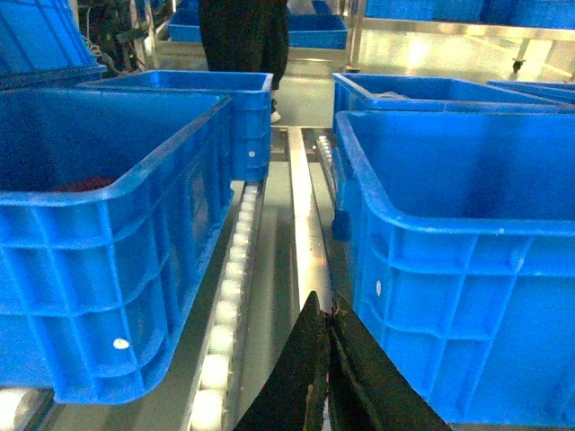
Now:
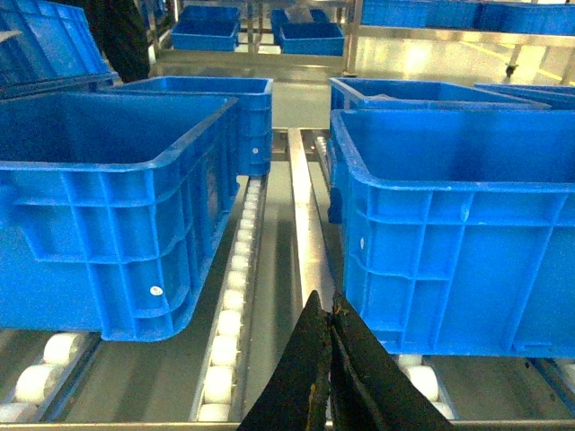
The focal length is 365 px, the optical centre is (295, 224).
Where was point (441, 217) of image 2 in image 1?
[485, 266]
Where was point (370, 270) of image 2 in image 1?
[389, 324]
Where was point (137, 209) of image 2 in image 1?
[89, 250]
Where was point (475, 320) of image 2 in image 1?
[518, 384]
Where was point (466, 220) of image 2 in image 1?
[519, 270]
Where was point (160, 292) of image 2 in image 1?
[126, 345]
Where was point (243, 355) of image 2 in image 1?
[231, 413]
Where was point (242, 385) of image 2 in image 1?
out of view
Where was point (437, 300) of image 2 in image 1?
[471, 361]
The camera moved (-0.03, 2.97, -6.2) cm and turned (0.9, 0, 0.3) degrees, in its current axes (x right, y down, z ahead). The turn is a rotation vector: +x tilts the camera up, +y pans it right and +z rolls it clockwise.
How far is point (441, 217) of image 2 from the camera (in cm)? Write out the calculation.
In image 1: (485, 266)
Lens distortion: small
Without the rotation = (485, 266) rotated by (-0.9, 0, -0.3) degrees = (486, 271)
Shift in y = 271 − 217 = 54 px
Pixels from centre = 271 − 224 = 47 px
Depth = (focal length × move down − pixels from centre × move ahead) ÷ shift = (365 × 2.97 − 47 × (-6.2)) ÷ 54 = (1084.05 − (-291.4)) ÷ 54 = 1375.45 ÷ 54 = 25.5 cm
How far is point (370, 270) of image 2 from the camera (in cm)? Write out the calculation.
In image 1: (389, 324)
Lens distortion: small
Without the rotation = (389, 324) rotated by (-0.9, 0, -0.3) degrees = (390, 330)
Shift in y = 330 − 270 = 60 px
Pixels from centre = 330 − 224 = 106 px
Depth = (focal length × move down − pixels from centre × move ahead) ÷ shift = (365 × 2.97 − 106 × (-6.2)) ÷ 60 = (1084.05 − (-657.2)) ÷ 60 = 1741.25 ÷ 60 = 29.0 cm
